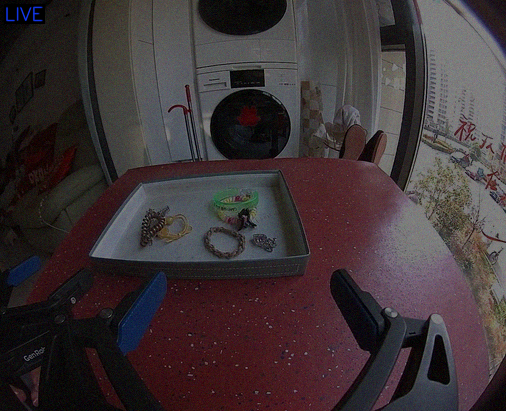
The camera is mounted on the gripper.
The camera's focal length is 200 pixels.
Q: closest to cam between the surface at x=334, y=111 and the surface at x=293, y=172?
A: the surface at x=293, y=172
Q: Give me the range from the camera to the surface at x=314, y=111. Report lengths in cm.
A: 107.7 centimetres
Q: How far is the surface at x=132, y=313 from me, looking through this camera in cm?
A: 6.4 centimetres
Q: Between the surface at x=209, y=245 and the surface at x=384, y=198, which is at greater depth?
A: the surface at x=384, y=198
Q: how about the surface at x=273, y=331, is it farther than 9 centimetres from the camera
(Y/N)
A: Y
